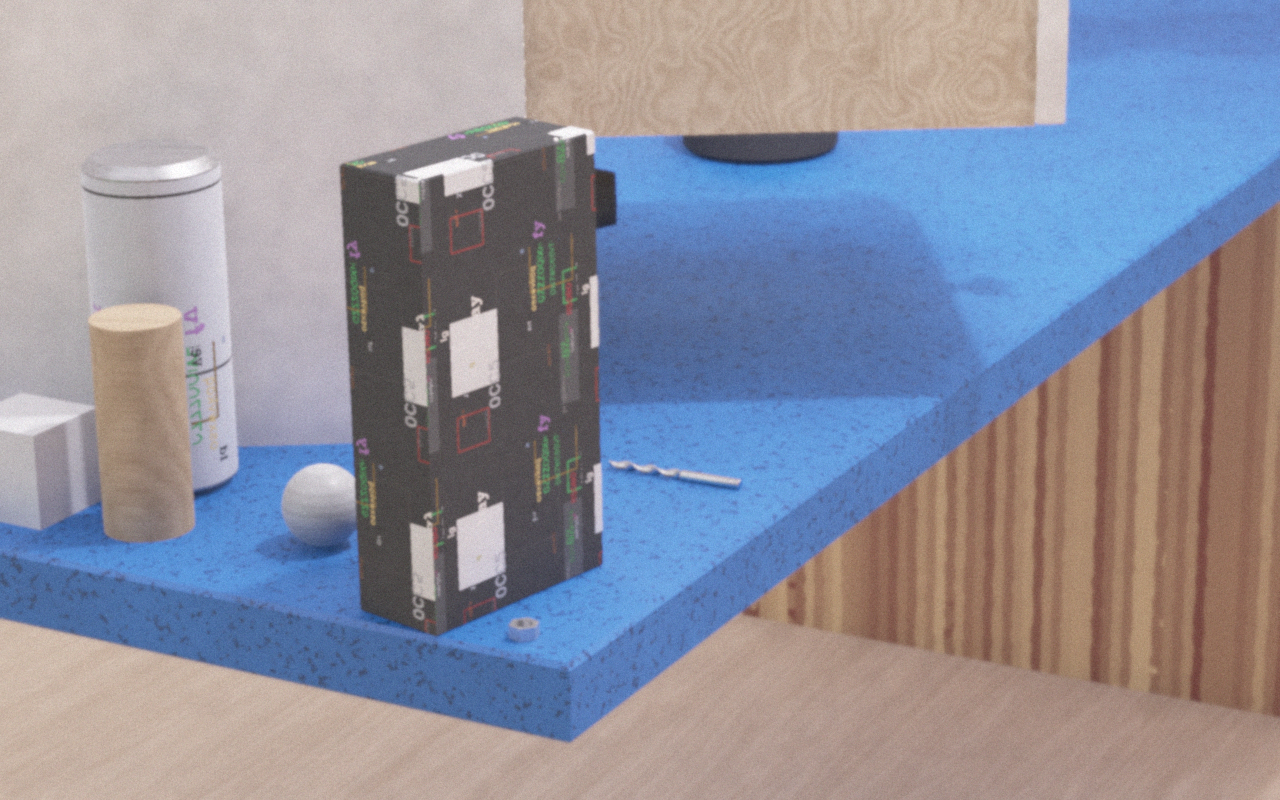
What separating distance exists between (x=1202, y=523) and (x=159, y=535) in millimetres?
1410

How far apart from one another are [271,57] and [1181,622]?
4.619 ft

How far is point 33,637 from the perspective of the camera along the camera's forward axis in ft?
8.709

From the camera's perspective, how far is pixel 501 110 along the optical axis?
4.072 ft

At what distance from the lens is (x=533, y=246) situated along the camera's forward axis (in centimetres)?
108.6

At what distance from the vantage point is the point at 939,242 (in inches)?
61.23

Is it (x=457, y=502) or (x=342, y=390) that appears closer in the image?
(x=457, y=502)

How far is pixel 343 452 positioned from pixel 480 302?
0.720ft

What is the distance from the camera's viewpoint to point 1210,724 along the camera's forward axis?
8.042ft

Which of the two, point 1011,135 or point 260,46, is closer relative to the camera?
point 260,46

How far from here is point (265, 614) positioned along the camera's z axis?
1.122 m

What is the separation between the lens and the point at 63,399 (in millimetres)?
1272

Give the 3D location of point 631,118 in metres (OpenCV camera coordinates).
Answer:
(-0.003, -0.115, 1.273)

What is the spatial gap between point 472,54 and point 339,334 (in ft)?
0.419

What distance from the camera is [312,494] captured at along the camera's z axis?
1.156 metres

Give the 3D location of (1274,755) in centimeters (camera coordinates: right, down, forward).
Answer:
(48.6, 27.2, 239.6)

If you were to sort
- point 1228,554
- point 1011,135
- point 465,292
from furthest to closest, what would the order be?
point 1228,554
point 1011,135
point 465,292
